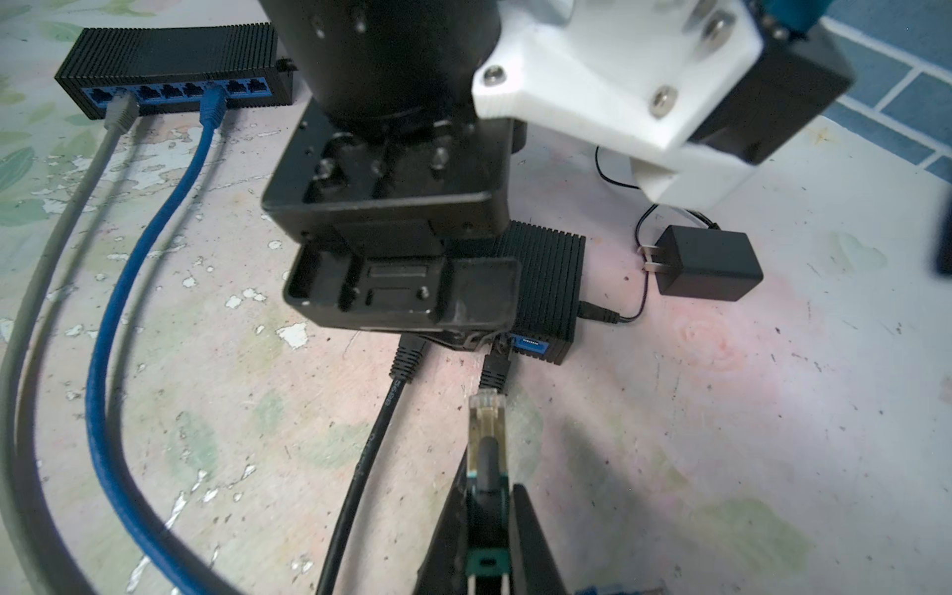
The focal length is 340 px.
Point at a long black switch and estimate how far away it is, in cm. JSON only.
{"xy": [170, 51], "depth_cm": 25.0}
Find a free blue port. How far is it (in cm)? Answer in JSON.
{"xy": [533, 346], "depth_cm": 17.4}
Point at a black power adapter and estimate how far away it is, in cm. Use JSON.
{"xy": [708, 266], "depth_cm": 19.5}
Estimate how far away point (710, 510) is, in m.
0.158
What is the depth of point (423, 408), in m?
0.170
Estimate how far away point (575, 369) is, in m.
0.186
